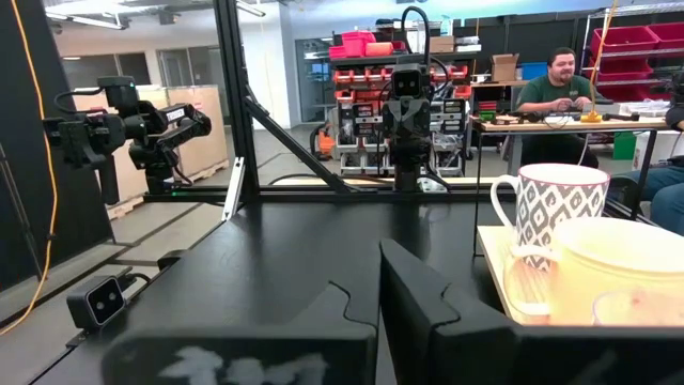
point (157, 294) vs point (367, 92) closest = Point (157, 294).
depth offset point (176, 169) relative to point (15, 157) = -1.1 m.
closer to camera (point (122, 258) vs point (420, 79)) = Point (420, 79).
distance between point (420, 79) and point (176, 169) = 0.6 m.
